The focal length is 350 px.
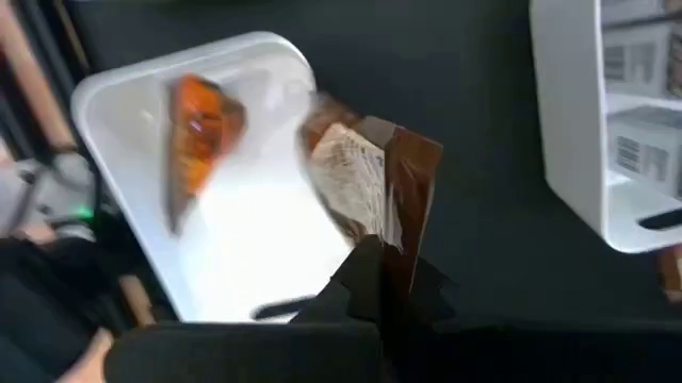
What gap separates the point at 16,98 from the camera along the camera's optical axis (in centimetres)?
26.2

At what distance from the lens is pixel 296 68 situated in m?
0.259

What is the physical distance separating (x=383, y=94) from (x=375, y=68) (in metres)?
0.020

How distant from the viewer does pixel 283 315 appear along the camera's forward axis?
347 mm

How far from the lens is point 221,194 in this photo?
29.5 cm

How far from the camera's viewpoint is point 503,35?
252 millimetres

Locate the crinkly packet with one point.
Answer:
(373, 192)

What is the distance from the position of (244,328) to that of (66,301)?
224mm

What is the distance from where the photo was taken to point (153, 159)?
0.256 metres

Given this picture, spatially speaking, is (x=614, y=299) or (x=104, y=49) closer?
(x=104, y=49)

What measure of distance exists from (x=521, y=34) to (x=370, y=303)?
264 millimetres

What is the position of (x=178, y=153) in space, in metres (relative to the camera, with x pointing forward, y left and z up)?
(0.241, 0.116, 0.029)

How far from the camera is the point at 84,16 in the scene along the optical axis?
246 millimetres

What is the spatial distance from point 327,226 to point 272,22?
0.551 feet

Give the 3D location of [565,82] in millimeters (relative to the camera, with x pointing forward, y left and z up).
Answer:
(226, -146, 74)

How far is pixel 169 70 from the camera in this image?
22.5 centimetres

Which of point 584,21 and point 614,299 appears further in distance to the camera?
point 614,299

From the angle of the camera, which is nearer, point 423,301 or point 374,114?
point 423,301
